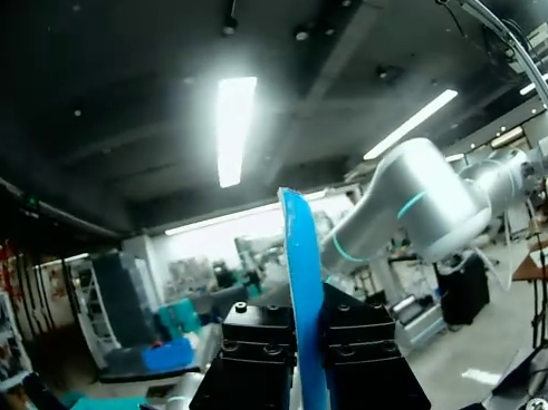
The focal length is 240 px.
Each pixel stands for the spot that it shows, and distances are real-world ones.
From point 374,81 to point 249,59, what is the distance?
1.767m

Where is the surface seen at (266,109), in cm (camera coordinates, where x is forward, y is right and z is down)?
(291.1, -12.8, -123.9)

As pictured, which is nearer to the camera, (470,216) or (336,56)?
(470,216)

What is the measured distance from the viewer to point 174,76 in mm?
2025

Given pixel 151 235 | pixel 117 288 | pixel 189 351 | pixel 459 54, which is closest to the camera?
pixel 189 351

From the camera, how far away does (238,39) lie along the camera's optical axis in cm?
180.6

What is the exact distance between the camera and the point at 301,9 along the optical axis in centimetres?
156.4

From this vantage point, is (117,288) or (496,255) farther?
(496,255)

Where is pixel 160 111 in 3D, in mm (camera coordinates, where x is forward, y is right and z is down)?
(2442, -1401, -1086)

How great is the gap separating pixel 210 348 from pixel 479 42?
4756 mm

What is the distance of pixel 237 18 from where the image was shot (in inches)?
61.41

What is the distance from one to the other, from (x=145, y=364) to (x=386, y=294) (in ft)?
6.523

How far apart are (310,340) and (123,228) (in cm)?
586.6

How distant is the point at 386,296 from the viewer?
183.0 centimetres

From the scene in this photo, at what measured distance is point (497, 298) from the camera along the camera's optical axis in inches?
52.70

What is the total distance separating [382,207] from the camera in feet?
1.077

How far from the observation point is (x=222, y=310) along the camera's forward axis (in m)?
1.981

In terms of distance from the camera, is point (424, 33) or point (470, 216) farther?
point (424, 33)

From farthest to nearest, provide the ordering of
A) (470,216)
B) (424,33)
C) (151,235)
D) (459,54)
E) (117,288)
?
(151,235)
(459,54)
(424,33)
(117,288)
(470,216)

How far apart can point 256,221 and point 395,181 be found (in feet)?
17.587

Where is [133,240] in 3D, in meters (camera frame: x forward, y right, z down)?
(5.086, -3.533, 0.869)

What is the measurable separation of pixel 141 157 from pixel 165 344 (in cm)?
286.4

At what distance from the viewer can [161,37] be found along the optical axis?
151.3cm
